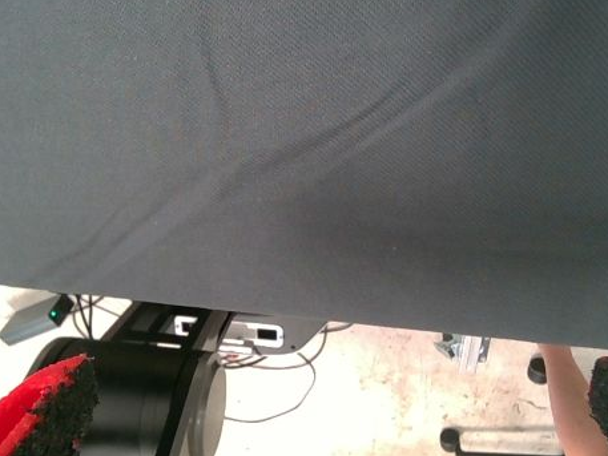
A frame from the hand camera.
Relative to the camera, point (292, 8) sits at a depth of 140mm.
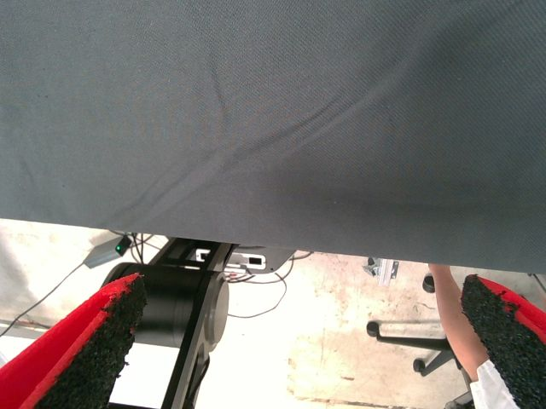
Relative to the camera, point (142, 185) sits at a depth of 183mm.
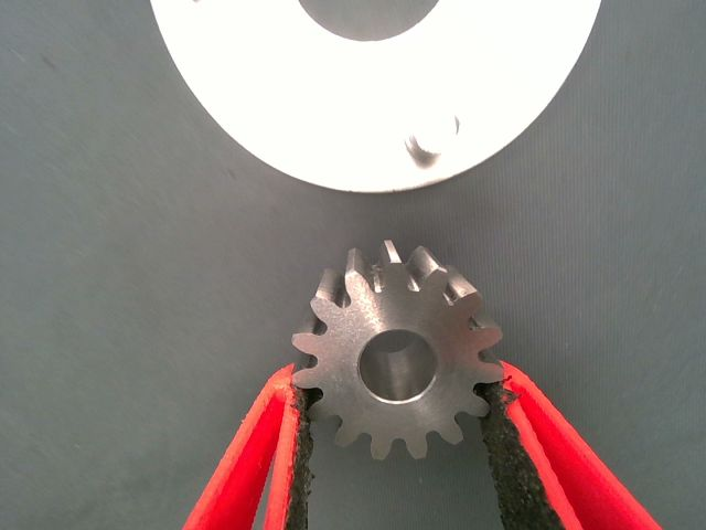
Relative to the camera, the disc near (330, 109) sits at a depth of 133mm.
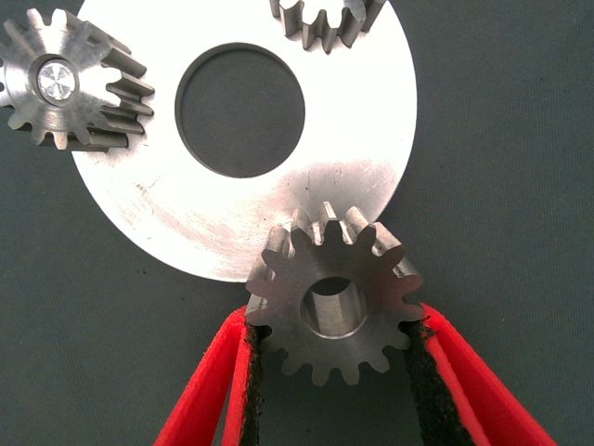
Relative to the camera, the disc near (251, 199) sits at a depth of 143mm.
